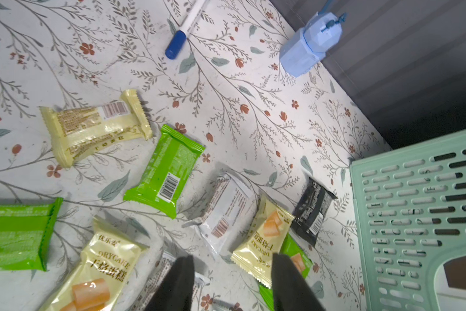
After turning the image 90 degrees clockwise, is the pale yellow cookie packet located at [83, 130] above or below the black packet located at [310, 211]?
Above
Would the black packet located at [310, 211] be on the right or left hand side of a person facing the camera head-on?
Left
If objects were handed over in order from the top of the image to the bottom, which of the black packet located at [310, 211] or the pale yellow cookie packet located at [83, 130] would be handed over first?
The pale yellow cookie packet
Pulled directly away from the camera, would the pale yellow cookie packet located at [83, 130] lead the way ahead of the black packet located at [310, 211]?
No
